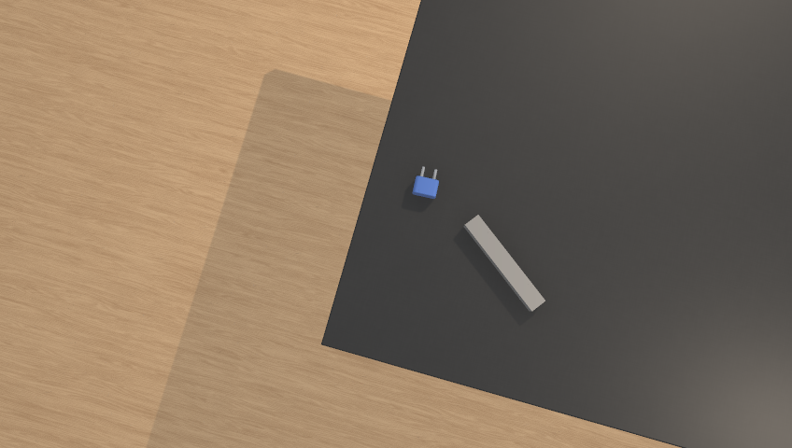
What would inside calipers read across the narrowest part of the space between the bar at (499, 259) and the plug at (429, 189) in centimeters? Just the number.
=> 6.0
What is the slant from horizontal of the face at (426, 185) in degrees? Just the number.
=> 0
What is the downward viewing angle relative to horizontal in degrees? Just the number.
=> 83
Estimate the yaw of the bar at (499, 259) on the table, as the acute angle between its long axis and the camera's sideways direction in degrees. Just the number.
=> 53
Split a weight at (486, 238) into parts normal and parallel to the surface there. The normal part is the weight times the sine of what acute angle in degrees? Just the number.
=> 90
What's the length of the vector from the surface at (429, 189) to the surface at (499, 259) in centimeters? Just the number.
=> 14.8
